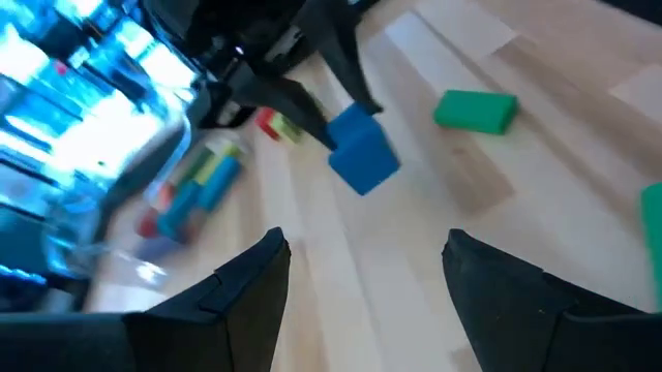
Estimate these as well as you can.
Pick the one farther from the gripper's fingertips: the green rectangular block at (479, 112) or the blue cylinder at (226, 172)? The blue cylinder
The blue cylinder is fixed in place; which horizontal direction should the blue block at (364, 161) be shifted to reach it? Left
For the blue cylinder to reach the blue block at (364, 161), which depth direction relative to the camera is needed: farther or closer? Closer
